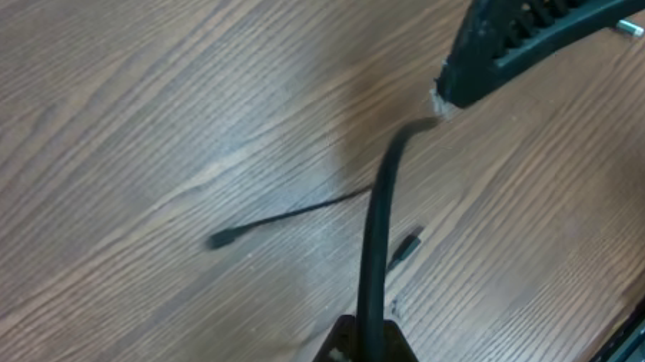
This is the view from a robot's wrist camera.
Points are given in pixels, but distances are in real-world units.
[request] Between point (599, 212) and point (577, 241), what's the distance?
[reply] 4.0 cm
[request] Point (629, 30) and point (366, 175): distance?
[reply] 33.7 cm
[request] Checking: how far is point (577, 241) from my camera right now?
[reply] 43.9 cm
[request] Can you measure point (475, 279) to point (180, 170)?
[reply] 28.3 cm
[request] What's the distance to point (366, 175) from the camera position?
[reply] 42.9 cm
[request] Distance of point (180, 170) from the lens?
[reply] 41.5 cm
[request] I'd like the distance from the camera to point (599, 212).
[reply] 44.5 cm
[request] From where this photo was taken, how far away is point (629, 30)?
[reply] 47.0 cm
